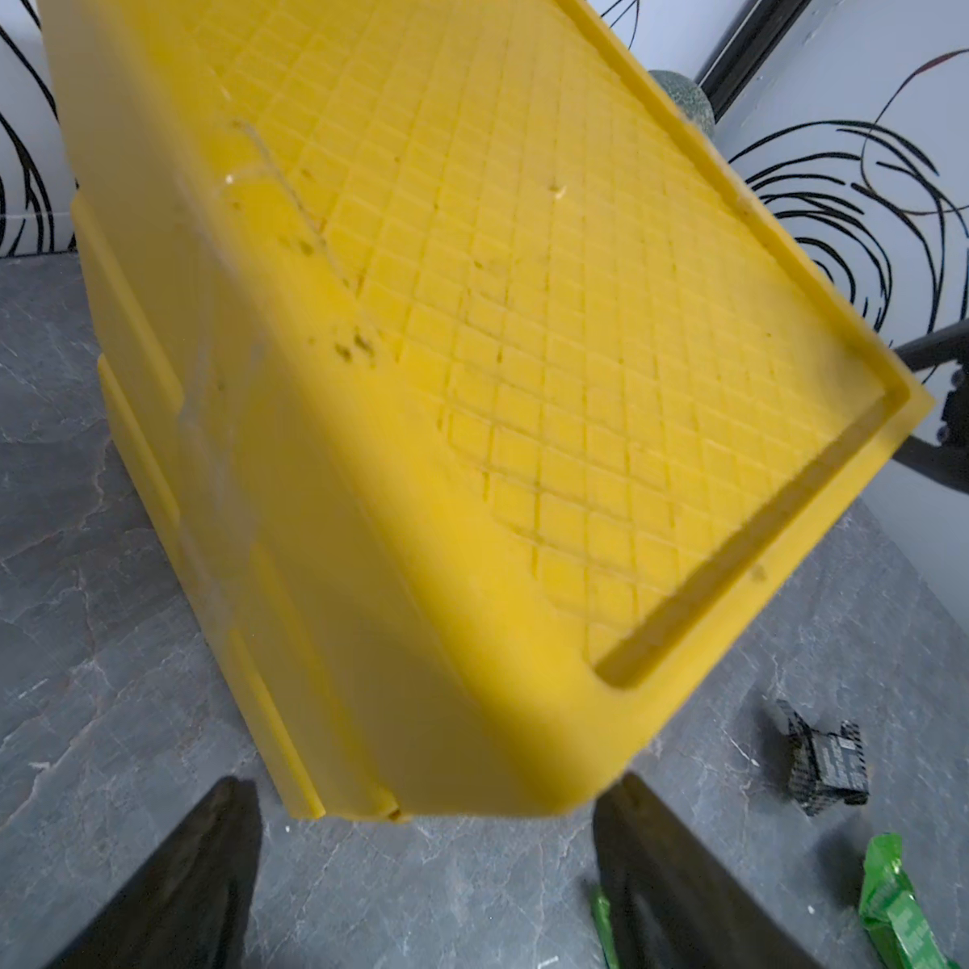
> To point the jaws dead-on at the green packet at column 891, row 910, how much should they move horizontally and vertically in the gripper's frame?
It's 28.8 cm right and 27.9 cm down.
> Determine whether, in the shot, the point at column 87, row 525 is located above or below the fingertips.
The point at column 87, row 525 appears above the fingertips in the shot.
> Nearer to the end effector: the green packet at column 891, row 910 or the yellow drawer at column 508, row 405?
The nearer one: the yellow drawer.
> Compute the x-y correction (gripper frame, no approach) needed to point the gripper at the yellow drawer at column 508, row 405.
Shift 1.6 cm right and 5.5 cm up.
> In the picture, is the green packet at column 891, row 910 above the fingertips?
No.
